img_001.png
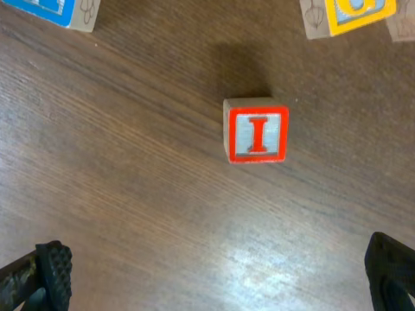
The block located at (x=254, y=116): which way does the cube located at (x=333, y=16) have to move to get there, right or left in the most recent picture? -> left
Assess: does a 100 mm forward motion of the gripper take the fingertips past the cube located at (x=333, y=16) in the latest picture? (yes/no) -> yes
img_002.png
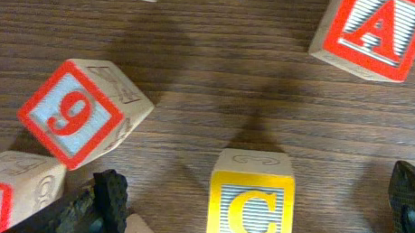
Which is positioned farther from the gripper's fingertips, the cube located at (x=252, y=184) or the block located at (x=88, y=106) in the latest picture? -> the block
